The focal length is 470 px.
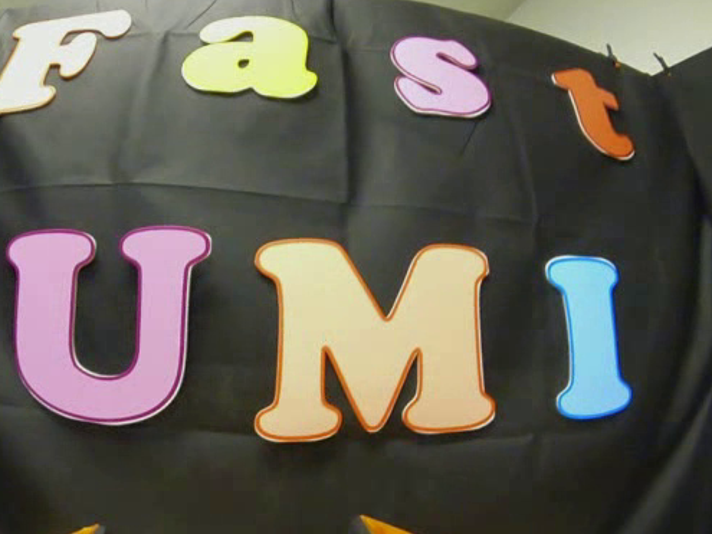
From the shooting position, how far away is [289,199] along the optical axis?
2.124 feet

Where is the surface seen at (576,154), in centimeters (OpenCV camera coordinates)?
(42.7, -24.7, 78.2)

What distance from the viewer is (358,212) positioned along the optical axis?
0.666 m

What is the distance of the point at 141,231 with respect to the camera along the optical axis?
567 mm

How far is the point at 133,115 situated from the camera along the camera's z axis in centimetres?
65.2

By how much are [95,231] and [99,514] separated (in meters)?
0.457

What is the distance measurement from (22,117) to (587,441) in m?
1.104

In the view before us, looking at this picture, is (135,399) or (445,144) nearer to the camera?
(135,399)

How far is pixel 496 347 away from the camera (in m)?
0.632

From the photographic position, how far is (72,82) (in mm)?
662

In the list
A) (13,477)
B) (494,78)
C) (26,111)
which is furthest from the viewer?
(494,78)

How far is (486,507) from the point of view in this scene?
1.902ft

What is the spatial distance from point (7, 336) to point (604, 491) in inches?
37.58

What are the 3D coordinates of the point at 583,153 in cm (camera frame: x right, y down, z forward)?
(44.8, -25.4, 78.7)

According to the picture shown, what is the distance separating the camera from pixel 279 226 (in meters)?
0.625

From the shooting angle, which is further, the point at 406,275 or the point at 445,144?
the point at 445,144

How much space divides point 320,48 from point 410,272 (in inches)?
20.54

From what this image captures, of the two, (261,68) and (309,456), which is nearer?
(309,456)

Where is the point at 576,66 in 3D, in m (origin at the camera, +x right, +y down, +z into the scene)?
(0.546, -0.533, 0.896)

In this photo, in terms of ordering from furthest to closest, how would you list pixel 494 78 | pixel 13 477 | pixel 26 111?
1. pixel 494 78
2. pixel 26 111
3. pixel 13 477

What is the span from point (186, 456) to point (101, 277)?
0.982ft

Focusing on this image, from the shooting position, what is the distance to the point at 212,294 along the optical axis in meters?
0.571

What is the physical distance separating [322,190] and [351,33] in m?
0.439
